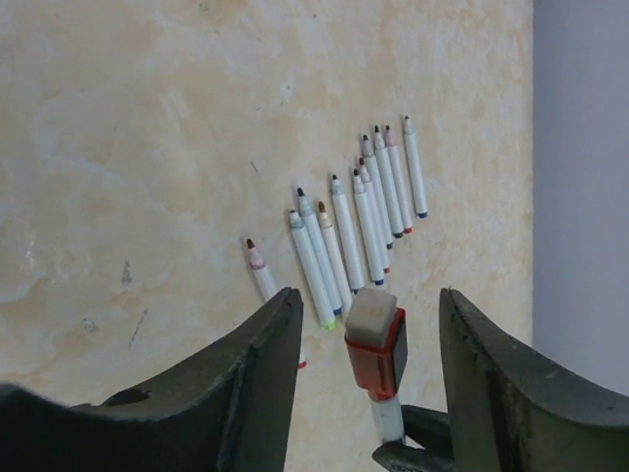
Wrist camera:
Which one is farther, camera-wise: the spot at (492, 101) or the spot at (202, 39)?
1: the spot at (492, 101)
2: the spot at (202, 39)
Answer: 1
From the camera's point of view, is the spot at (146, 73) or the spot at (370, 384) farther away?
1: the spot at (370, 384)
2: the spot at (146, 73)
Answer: 2
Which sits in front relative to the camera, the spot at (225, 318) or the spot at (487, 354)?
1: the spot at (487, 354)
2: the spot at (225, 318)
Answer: 1
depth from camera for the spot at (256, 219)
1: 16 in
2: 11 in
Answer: 2
